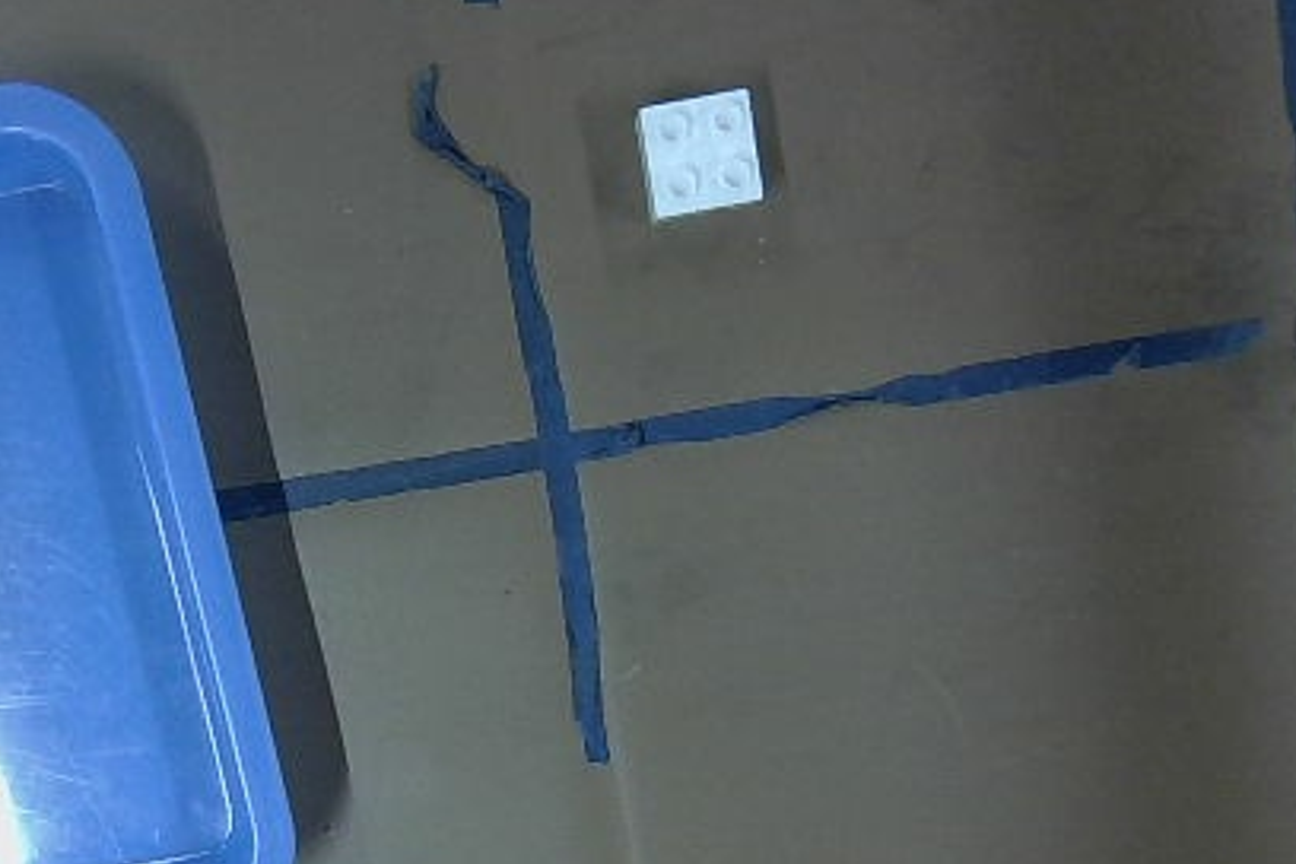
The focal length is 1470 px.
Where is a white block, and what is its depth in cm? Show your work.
Pixel: (700, 147)
Edges: (691, 100), (709, 207)
Span in pixels = √((709 - 691)² + (207 - 100)²) = 109 px
Physical span ≈ 3.1 cm
Depth = focal length · physical span / span in pixels = 1470 · 3.1 / 109 = 41.8 cm
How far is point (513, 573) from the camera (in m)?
0.467
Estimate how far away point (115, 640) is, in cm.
47.0
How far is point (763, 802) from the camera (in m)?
0.479
